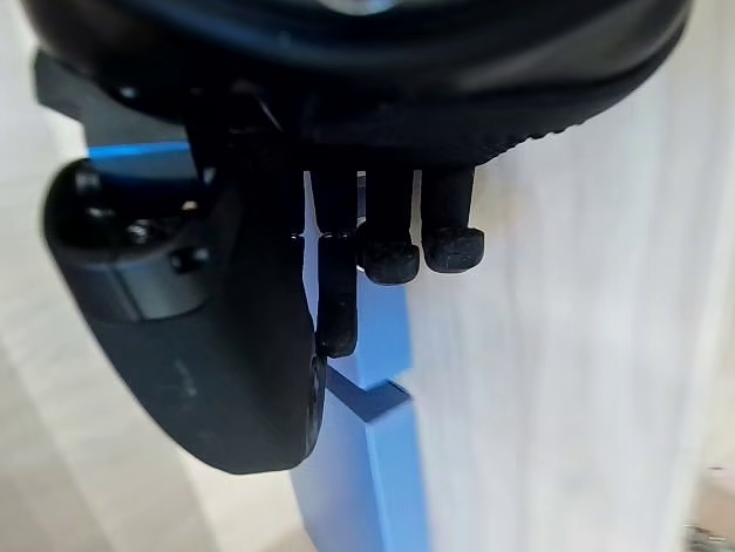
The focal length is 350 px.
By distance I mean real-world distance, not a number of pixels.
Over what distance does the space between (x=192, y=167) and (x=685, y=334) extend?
0.426 feet

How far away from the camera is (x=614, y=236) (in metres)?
0.106

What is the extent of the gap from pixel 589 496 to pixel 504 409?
0.044m

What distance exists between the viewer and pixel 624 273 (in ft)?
0.352

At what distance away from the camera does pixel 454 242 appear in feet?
0.351

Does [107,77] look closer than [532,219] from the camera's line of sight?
Yes

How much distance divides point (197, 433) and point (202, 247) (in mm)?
34

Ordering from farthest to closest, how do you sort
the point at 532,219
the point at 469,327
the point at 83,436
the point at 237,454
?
the point at 83,436 → the point at 469,327 → the point at 532,219 → the point at 237,454

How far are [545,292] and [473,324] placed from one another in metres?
0.040

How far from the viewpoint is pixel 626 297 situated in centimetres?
10.8

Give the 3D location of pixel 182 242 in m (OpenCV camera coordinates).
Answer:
(-0.024, -0.004, 0.045)

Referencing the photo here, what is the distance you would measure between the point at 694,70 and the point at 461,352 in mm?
129

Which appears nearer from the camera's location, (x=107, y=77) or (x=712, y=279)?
(x=107, y=77)

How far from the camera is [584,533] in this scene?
14.7 cm

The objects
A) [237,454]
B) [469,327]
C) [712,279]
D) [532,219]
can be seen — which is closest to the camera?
[237,454]

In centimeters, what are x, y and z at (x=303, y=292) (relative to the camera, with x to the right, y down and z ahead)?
(-1.3, 0.3, 7.2)

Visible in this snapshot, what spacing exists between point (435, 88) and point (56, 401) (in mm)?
397

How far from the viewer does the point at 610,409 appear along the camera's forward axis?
12.2cm

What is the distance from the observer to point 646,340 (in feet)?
0.353

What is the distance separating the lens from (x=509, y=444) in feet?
0.544

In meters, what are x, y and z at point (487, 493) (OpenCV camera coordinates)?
(0.064, 0.117, 0.189)

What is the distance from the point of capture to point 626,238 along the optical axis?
0.104m

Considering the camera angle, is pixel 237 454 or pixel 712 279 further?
pixel 712 279
